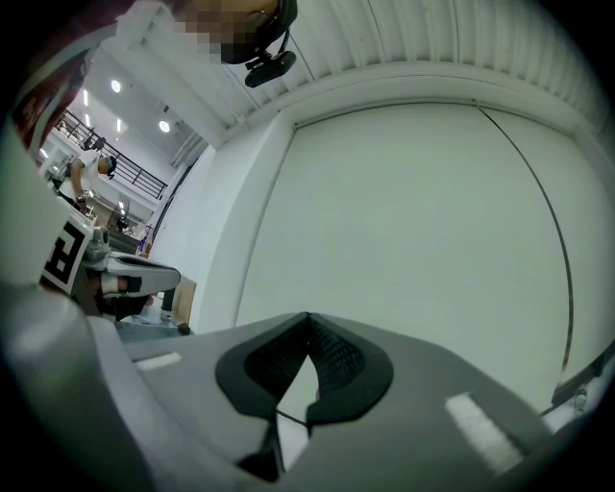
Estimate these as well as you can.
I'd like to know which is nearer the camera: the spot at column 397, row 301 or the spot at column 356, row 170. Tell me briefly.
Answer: The spot at column 397, row 301, I think.
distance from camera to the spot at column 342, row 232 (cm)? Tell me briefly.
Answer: Depth: 62.6 centimeters.
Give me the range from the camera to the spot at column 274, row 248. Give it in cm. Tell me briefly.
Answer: Looks like 75.9 centimeters.
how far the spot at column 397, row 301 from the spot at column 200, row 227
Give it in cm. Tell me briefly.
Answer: My estimate is 120.2 centimeters.
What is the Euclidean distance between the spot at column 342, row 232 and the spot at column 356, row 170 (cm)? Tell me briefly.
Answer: I get 37.6 centimeters.
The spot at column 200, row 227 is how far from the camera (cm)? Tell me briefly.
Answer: Somewhere near 88.2 centimeters.
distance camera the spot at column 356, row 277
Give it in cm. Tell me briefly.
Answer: It's roughly 53.1 centimeters from the lens.
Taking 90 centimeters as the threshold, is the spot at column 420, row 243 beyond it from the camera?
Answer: no
